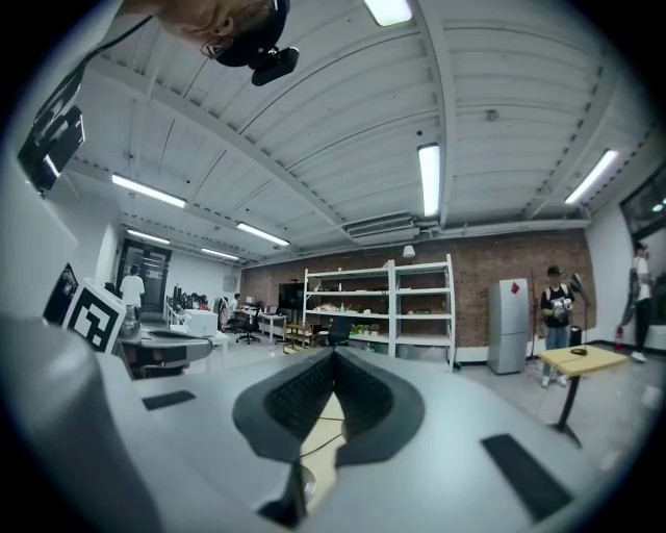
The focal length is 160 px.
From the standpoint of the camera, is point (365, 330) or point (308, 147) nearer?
point (308, 147)

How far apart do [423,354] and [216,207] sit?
472.1 cm

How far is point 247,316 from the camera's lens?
4.335 m

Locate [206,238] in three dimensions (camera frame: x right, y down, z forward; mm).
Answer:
(-3688, -870, 3708)

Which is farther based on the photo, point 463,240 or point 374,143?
point 463,240

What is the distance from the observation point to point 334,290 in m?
3.243

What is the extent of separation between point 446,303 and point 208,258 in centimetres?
714.8

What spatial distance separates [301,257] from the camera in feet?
14.402

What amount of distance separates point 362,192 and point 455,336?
9.808 ft

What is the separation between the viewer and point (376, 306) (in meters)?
3.119

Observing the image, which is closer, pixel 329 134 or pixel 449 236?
pixel 329 134

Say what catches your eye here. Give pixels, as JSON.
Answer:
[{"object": "cable", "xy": [323, 446]}]

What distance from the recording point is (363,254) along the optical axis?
3510 millimetres

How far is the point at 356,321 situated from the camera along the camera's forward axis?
3.241 m

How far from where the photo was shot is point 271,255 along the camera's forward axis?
521.5 cm

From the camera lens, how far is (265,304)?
482.4cm

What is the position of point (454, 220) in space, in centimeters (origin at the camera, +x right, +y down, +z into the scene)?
(238.5, -98.5, 262.2)

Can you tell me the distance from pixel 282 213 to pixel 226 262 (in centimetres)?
420.0
